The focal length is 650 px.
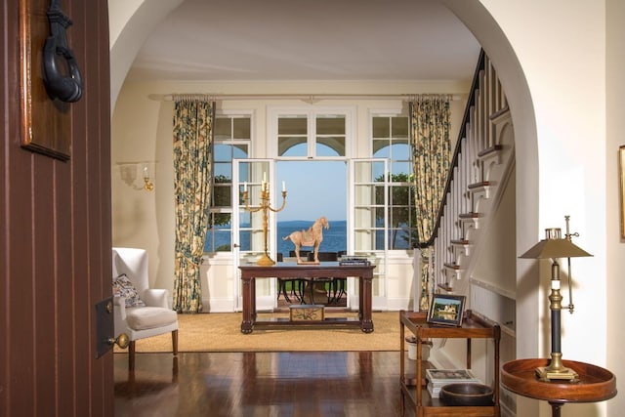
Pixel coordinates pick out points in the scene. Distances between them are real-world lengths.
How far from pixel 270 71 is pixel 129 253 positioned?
3.23 m

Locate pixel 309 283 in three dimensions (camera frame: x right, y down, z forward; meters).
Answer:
(-0.06, 1.26, 10.94)

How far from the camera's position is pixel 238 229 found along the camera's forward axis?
28.5 feet

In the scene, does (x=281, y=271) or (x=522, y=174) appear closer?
(x=522, y=174)

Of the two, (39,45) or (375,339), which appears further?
(375,339)

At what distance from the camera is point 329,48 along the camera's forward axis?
7.25m

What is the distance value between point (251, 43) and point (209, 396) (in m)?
3.89

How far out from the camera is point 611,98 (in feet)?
9.00

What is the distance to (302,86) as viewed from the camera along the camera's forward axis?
29.1 feet

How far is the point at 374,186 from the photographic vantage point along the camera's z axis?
8.84 m

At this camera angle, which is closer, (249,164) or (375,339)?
(375,339)

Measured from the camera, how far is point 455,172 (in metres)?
4.96

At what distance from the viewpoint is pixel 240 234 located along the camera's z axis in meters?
8.73

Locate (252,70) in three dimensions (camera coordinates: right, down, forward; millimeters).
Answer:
(-764, -1751, 8281)

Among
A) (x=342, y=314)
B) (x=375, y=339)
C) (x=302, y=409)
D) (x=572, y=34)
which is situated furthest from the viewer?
(x=342, y=314)

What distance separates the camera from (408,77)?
8.72m

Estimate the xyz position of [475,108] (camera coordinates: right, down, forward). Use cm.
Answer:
(115, -70, 459)

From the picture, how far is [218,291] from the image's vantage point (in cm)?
888

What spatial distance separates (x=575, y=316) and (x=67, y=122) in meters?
2.19

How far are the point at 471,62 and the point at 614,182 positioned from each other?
5.46 meters

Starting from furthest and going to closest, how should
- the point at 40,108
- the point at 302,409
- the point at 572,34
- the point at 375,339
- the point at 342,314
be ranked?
the point at 342,314 → the point at 375,339 → the point at 302,409 → the point at 572,34 → the point at 40,108

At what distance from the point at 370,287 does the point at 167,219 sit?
10.1 ft

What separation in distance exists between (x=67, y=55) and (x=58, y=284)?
1.86 feet
